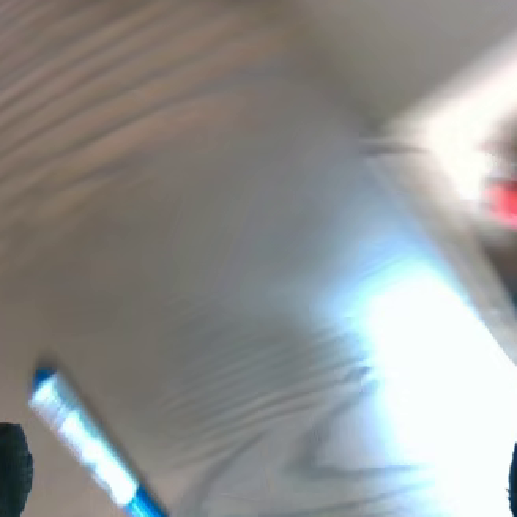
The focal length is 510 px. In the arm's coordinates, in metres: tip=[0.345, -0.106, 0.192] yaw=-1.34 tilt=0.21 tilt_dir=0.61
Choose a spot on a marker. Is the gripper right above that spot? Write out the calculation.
Marker: at (57, 405)
Going straight down, the gripper lands at: (289, 241)
Error right in the image: about -0.148 m
Error up in the image: about -0.112 m
Image right, in the arm's axes = (cos(yaw), sin(yaw)) = (cos(-1.34), sin(-1.34)) = (0.229, -0.973)
Image up, in the arm's axes = (-sin(yaw), cos(yaw)) = (0.973, 0.229)
Move = error right * image right + error up * image up = -0.148 * (0.229, -0.973) + (-0.112) * (0.973, 0.229) = (-0.143, 0.118) m
Target = tip + move = (0.345, -0.106) + (-0.143, 0.118) = (0.202, 0.012) m
Length of the move = sqrt((-0.143)^2 + 0.118^2) = 0.185 m
Lined up (within 0.02 m)? 0.185 >= 0.02, so no
